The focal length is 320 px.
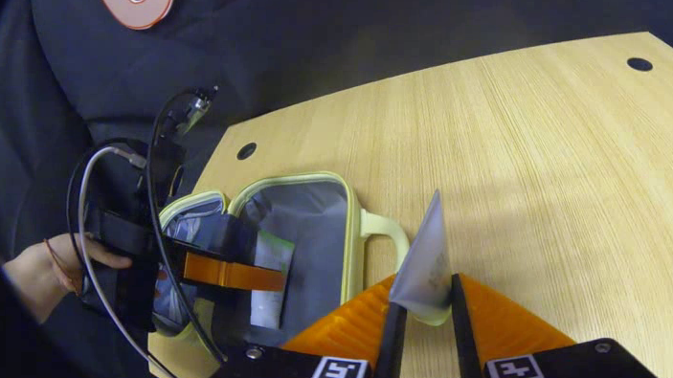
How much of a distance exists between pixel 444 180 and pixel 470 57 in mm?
332

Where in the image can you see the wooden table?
(592, 178)

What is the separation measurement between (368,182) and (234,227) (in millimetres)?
218

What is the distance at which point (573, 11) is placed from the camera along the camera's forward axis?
35.4 centimetres

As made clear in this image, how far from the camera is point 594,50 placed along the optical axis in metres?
0.39

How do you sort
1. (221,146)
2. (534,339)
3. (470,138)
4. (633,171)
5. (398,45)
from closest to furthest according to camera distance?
(534,339) < (633,171) < (470,138) < (398,45) < (221,146)

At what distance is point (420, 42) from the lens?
0.50 m

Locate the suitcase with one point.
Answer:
[343,226]

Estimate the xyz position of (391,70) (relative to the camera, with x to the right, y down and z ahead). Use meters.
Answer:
(0.102, -0.272, 0.574)

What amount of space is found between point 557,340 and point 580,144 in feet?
1.26

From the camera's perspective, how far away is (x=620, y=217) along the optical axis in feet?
0.80

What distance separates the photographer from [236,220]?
0.44 meters

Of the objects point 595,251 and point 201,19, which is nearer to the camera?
point 595,251

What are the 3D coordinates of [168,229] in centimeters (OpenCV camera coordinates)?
(-32.7, 9.6, 52.3)

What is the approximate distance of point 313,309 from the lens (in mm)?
362

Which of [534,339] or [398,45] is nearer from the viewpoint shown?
[534,339]

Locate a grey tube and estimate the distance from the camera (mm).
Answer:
(424, 264), 123 mm

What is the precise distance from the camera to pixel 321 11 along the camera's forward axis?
457 mm

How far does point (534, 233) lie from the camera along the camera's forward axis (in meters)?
0.30

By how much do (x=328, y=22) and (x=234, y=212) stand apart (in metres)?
0.40
